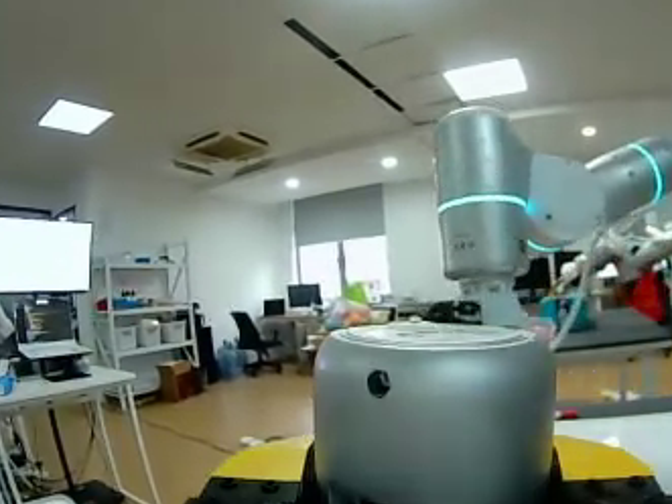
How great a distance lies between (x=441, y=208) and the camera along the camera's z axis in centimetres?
45.5

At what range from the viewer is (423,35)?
100.23 inches

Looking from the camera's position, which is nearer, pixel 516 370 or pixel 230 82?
pixel 516 370

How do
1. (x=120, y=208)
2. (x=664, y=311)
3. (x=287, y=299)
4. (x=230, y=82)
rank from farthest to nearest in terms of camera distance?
(x=287, y=299) → (x=120, y=208) → (x=664, y=311) → (x=230, y=82)

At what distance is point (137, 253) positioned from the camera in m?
4.712

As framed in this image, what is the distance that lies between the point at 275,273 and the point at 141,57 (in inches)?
165.84

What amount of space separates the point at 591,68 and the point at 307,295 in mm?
4461

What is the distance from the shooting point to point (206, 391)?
451.3 cm

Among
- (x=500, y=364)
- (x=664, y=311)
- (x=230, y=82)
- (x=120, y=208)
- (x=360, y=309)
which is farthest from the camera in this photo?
(x=120, y=208)

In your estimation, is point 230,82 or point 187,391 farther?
point 187,391

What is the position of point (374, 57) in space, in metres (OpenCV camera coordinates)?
(0.220, -1.377, 2.841)

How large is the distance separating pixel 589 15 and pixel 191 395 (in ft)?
16.198

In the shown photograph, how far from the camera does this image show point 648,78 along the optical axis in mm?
2752

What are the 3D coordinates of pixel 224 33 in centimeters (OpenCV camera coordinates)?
(-76.6, -133.4, 239.2)

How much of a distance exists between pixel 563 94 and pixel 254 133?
2955 millimetres

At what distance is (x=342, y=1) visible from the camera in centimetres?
217.2

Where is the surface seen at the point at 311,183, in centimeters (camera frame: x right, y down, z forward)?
(-33.8, -88.9, 564.6)

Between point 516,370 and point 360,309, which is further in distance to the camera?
point 360,309

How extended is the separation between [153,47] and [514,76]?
8.899 feet

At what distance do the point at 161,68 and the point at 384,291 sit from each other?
387.3 cm

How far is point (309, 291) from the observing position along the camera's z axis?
19.341 ft

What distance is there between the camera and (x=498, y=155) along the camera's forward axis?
1.394 feet

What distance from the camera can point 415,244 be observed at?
5.414 metres
